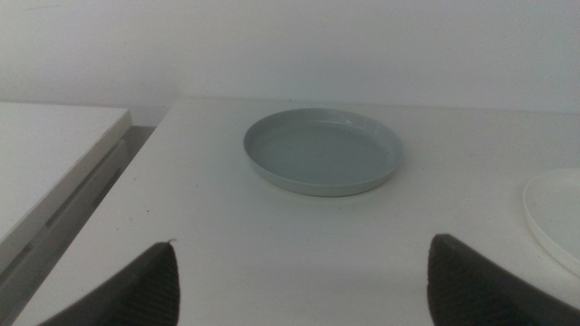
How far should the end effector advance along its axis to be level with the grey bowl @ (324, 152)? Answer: 0.354 metres
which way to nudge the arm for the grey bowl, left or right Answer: right
